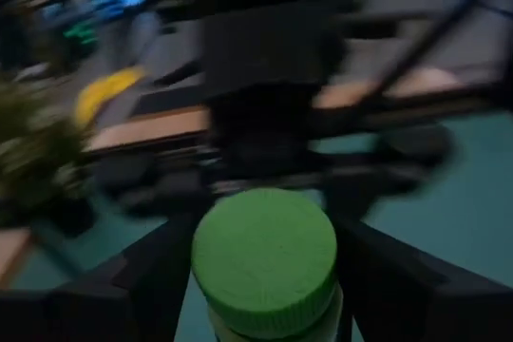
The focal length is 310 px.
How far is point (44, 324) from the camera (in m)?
0.036
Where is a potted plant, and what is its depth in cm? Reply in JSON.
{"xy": [7, 142], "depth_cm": 29.4}
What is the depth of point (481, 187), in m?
0.342
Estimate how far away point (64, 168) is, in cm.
33.6
